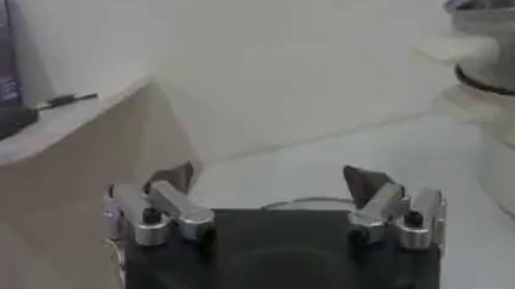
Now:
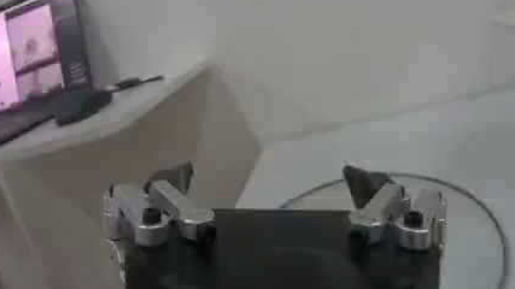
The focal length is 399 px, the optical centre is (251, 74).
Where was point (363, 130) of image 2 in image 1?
[303, 152]
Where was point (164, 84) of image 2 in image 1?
[98, 103]
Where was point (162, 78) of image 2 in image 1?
[96, 96]
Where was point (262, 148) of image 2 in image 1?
[203, 168]
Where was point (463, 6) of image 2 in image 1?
[400, 31]
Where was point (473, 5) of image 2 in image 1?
[409, 30]
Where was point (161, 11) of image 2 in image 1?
[100, 25]
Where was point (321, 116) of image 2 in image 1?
[263, 136]
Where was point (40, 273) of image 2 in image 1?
out of view
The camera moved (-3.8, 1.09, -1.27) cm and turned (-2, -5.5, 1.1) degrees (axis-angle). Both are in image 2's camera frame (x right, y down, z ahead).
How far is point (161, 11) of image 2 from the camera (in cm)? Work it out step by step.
Match in image 1: (100, 25)
Lens distortion: small
Corrected for the turn = (100, 25) rotated by (2, 5.5, -1.1) degrees = (141, 15)
Parallax in x = 141 - 161 = -20 px
Pixels from centre = 141 - 251 = -110 px
Depth = (focal length × move right - pixels from centre × move ahead) / parallax = (399 × (-3.8) - (-110) × (-1.27)) / (-20) = (-1516.2 - 139.7) / (-20) = -1655.9 / (-20) = 82.8 cm
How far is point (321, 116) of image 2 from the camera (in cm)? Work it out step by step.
Match in image 1: (263, 136)
Lens distortion: small
Corrected for the turn = (263, 136) rotated by (2, 5.5, -1.1) degrees = (302, 122)
Parallax in x = 302 - 321 = -19 px
Pixels from centre = 302 - 251 = 51 px
Depth = (focal length × move right - pixels from centre × move ahead) / parallax = (399 × (-3.8) - 51 × (-1.27)) / (-19) = (-1516.2 - (-64.77)) / (-19) = -1451.43 / (-19) = 76.4 cm
